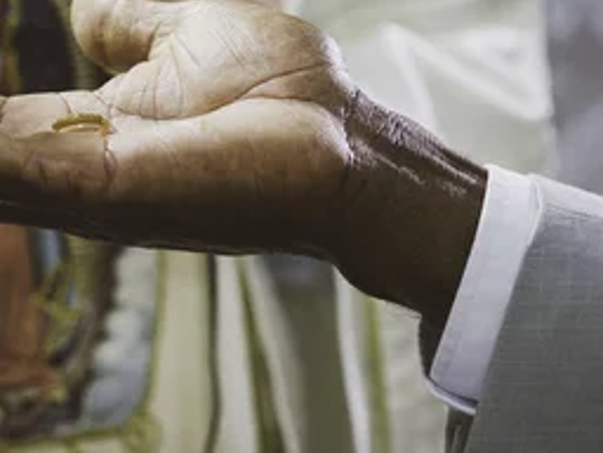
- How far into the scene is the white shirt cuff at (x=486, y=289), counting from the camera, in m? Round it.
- The white shirt cuff at (x=486, y=289) sits about 1.25 meters away.
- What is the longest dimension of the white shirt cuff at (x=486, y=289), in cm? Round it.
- It measures roughly 8 centimeters.
